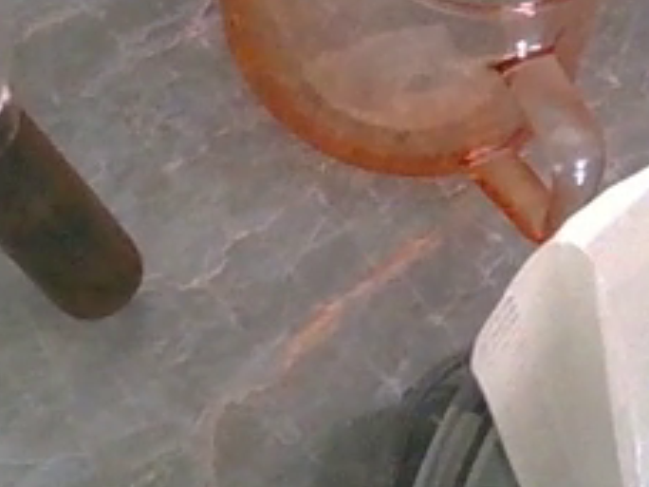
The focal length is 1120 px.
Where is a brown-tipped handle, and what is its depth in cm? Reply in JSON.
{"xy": [24, 195], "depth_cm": 21.4}
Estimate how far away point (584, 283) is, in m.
0.111
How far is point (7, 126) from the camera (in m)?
0.205
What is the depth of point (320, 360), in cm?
29.2
